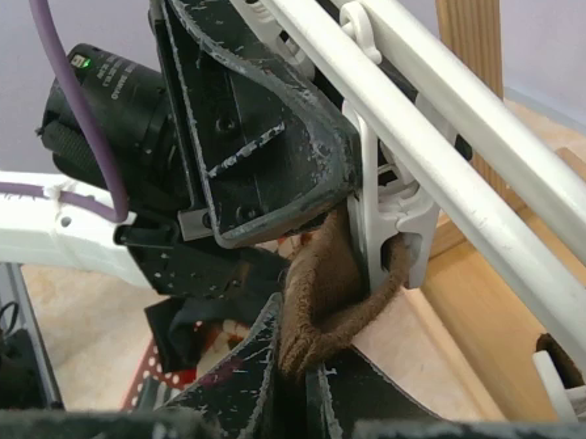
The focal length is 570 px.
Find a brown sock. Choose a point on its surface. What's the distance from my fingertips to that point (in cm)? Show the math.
Where the fingertips would meet: at (301, 305), depth ≈ 14.9 cm
Brown sock: at (329, 311), depth ≈ 12.5 cm
Ahead = object depth - fingertip depth = 12.5 - 14.9 = -2.4 cm
Right of the fingertips ≈ 0.7 cm
Down from the fingertips ≈ -0.2 cm
Total distance = sqrt(ahead^2 + right^2 + down^2) = sqrt((-2.4)^2 + 0.7^2 + (-0.2)^2) = 2.5 cm
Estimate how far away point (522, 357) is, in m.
0.545
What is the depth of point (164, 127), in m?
0.268
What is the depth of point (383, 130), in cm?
10.7
